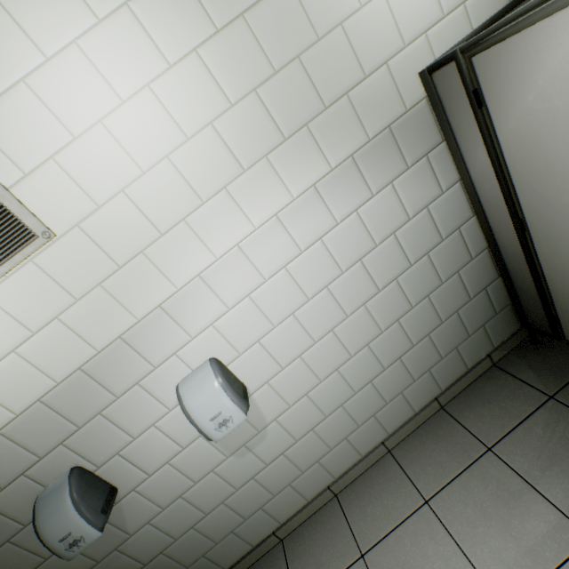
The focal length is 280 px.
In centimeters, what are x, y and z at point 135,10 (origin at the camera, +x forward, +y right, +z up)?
(112, -59, 108)

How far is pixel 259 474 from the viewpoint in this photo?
187 centimetres

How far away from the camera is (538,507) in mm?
1438

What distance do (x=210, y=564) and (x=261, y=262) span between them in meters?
2.15

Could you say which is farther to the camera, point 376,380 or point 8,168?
point 376,380

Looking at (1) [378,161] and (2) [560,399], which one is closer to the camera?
(1) [378,161]

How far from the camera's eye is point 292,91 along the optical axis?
1330 millimetres

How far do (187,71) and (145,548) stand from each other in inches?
106

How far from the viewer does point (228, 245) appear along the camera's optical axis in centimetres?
144

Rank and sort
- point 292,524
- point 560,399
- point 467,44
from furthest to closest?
point 292,524, point 560,399, point 467,44

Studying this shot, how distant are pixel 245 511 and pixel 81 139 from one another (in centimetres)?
234

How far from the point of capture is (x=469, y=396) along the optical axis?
2037mm

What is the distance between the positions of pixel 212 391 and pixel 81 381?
67 centimetres

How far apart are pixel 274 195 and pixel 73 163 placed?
87 centimetres

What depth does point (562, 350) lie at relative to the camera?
1913 millimetres

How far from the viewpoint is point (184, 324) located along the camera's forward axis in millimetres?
1492

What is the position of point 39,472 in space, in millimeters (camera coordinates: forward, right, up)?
(1509, -1299, -997)

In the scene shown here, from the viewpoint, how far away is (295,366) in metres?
1.72

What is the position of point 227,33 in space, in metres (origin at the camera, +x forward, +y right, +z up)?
(1.21, -0.24, 1.07)

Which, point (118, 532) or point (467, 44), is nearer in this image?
point (467, 44)

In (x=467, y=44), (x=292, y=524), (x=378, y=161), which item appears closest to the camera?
(x=467, y=44)

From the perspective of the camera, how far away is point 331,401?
1.86 meters

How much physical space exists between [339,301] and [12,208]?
1590 millimetres
